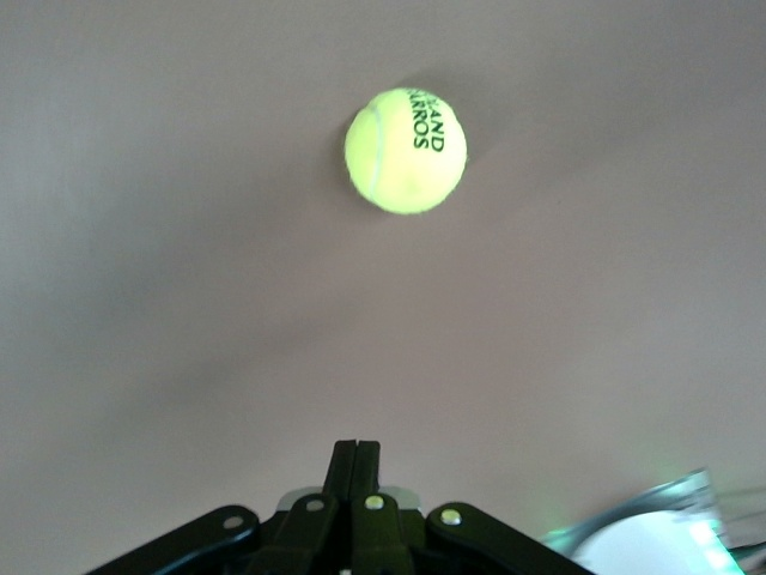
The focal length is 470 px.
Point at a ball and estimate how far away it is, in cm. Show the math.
Position in the image: (406, 150)
Endpoints: (361, 195), (450, 106)
Size in pixels = √((450 − 361)² + (195 − 106)²) = 126 px
Actual size ≈ 7.2 cm
Distance = focal length × actual size / size in pixels = 470 × 7.2 / 126 = 26.9 cm
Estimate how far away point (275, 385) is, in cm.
37.4
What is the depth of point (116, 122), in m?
0.266
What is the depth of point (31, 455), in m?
0.374
